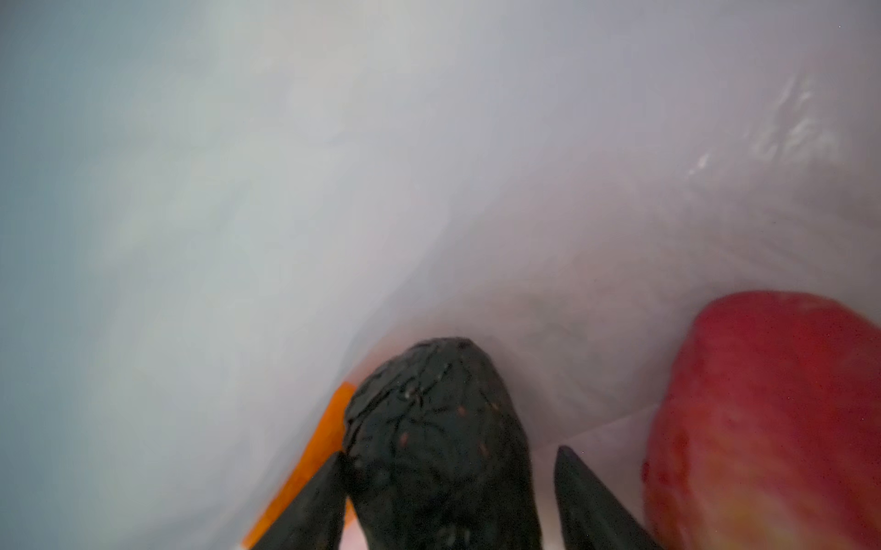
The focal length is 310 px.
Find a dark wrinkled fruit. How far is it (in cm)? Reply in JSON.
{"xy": [436, 448], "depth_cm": 7.5}
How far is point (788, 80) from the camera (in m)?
0.084
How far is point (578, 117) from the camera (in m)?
0.111
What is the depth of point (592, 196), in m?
0.107
